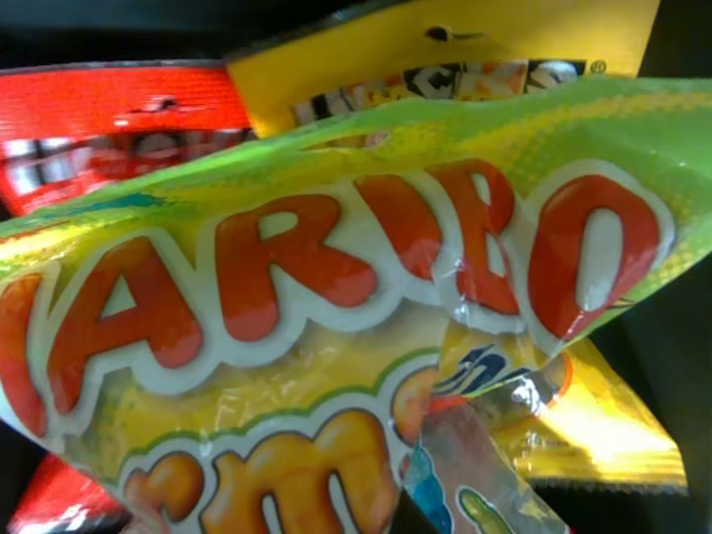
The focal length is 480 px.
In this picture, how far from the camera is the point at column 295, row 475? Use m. Approximately 0.063m.
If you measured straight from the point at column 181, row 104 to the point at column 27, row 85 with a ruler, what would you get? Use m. They're about 0.044m apart.
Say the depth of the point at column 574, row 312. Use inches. The point at column 574, row 312 sits about 3.1in away.
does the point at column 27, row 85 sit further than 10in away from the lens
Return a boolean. false
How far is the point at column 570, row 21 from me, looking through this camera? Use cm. 13.3cm or so.
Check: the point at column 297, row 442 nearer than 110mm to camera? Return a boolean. true
